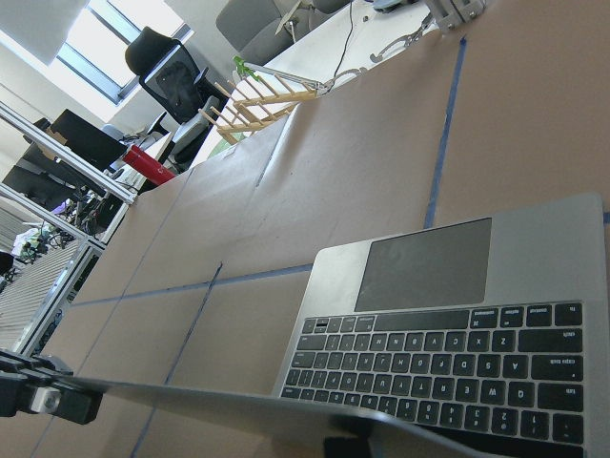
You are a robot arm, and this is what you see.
(1) Nearer to camera: the spot at pixel (387, 189), or the spot at pixel (50, 422)? Answer in a sentence.
Solution: Between the spot at pixel (387, 189) and the spot at pixel (50, 422), the one more in the foreground is the spot at pixel (387, 189).
(2) Which is further off, the spot at pixel (23, 385) or the spot at pixel (176, 249)? Answer in a sentence.
Solution: From the camera's viewpoint, the farther of the spot at pixel (23, 385) and the spot at pixel (176, 249) is the spot at pixel (176, 249).
(3) is the spot at pixel (550, 351) closer than 0.2 m to the camera
True or false?
Solution: false
(4) Any idea how far the spot at pixel (550, 351) is from the spot at pixel (387, 189)? Answer in a sentence.
Solution: As the crow flies, the spot at pixel (550, 351) to the spot at pixel (387, 189) is 0.285 m.
(5) Please report the distance between the lens and the spot at pixel (310, 283). Answer in a sentence.
Solution: The distance from the camera to the spot at pixel (310, 283) is 0.527 m.
